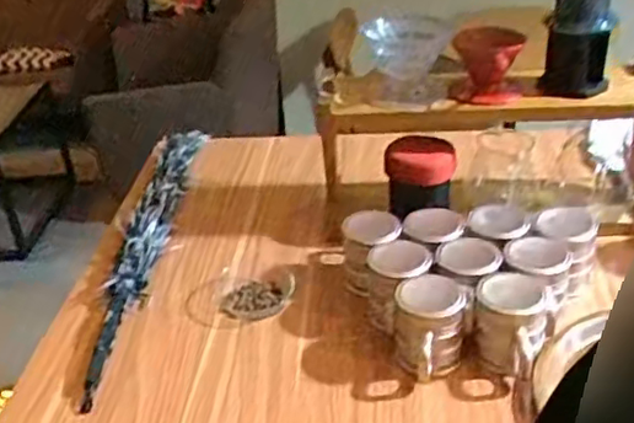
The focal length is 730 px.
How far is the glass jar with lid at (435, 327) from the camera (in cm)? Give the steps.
Endpoints: (427, 274), (427, 381)
Actual size ≈ 11.7 cm
Size in pixels = 381 - 274 = 107 px
Distance from the camera = focal length × actual size / size in pixels = 730 × 11.7 / 107 = 79.8 cm
